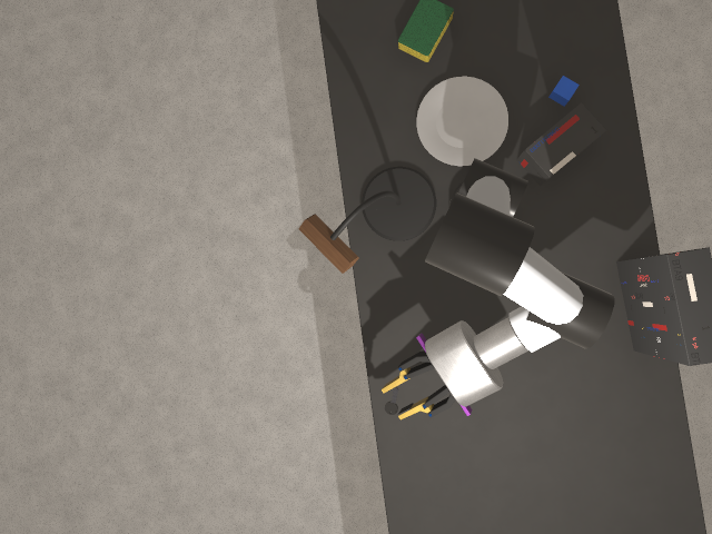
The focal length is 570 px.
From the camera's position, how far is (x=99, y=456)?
1.83 m

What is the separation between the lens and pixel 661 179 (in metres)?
1.69

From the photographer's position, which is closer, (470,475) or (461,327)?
(461,327)

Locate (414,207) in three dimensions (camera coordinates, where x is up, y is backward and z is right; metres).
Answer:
(0.107, -1.029, 0.105)

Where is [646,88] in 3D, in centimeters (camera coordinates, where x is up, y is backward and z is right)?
(52.9, -170.2, 86.2)

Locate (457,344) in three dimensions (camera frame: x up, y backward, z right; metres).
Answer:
(-0.107, -0.795, 0.141)

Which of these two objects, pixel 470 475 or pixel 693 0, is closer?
pixel 470 475

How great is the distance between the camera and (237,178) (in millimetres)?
1823

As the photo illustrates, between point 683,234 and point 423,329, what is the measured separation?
1.07 meters

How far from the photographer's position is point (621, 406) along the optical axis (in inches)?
39.16

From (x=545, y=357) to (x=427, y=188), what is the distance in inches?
14.33

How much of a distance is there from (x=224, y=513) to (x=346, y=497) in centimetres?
38.7

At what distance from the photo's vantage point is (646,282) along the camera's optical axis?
88.7 centimetres

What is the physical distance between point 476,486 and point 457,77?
2.396ft

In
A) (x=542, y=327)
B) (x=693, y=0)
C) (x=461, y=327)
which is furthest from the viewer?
(x=693, y=0)

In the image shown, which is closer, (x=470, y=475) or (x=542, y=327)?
(x=542, y=327)

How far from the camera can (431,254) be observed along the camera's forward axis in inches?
22.96

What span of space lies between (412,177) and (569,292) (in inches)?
16.47

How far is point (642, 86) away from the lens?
5.588ft

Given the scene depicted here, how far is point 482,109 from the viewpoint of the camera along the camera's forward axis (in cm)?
103.7

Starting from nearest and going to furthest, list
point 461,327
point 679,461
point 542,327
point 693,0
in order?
1. point 542,327
2. point 461,327
3. point 679,461
4. point 693,0

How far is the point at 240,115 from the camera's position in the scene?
6.007 feet

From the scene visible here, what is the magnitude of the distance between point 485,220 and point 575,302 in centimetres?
22.0
